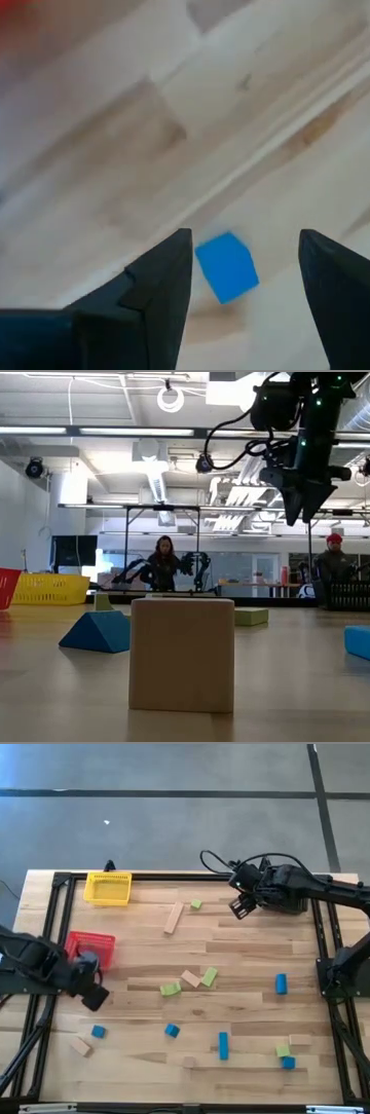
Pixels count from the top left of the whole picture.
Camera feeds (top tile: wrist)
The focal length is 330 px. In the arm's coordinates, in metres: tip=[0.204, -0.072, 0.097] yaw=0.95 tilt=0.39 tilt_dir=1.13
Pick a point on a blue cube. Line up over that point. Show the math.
Blue cube: at (227, 268)
Spot straight below the gripper: (166, 168)
Error right in the image ≈ 0.037 m
Error up in the image ≈ -0.073 m
Image right, in the arm's axes = (cos(yaw), sin(yaw)) = (cos(0.95), sin(0.95)) = (0.582, 0.813)
Image up, in the arm's axes = (-sin(yaw), cos(yaw)) = (-0.813, 0.582)
Move = error right × image right + error up × image up = 0.037 × (0.582, 0.813) + (-0.073) × (-0.813, 0.582) = (0.081, -0.012) m
New position = tip + move = (0.204, -0.072) + (0.081, -0.012) = (0.285, -0.084) m
Length of the move = √(0.081² + (-0.012)²) = 0.082 m
Lined up to begin with (within 0.02 m)? 0.082 ≥ 0.02, so no
